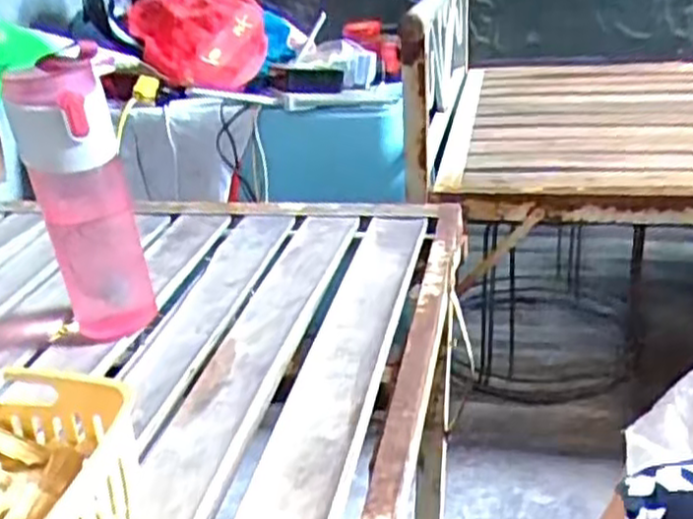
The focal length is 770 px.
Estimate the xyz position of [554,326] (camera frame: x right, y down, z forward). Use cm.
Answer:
(38.1, 12.4, 141.8)

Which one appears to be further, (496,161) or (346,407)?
(496,161)

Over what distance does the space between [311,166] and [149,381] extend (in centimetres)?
76.0

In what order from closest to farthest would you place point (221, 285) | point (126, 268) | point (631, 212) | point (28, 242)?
point (126, 268), point (221, 285), point (28, 242), point (631, 212)

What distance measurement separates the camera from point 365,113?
1230mm

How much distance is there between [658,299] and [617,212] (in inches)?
24.01

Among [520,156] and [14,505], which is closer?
[14,505]

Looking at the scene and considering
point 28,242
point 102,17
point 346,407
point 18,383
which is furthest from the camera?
point 102,17

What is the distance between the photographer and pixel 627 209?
3.193 feet

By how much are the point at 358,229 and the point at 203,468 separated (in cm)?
40.7

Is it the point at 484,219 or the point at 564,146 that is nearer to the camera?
the point at 484,219

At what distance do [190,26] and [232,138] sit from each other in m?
0.234

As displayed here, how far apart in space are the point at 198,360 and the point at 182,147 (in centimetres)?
75.0

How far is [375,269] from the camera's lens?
0.701m

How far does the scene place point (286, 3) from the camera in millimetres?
1541

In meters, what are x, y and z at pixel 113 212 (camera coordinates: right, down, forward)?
(-0.181, -0.036, 0.599)

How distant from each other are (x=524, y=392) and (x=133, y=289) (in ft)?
2.465

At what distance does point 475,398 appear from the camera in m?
1.192

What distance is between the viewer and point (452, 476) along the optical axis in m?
1.047

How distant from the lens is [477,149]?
1.135 m

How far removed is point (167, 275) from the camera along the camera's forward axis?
74.0cm

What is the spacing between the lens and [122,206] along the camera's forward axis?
0.602 metres

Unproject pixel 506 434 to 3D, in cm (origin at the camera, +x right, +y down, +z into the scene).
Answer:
(23.7, 26.1, 114.6)
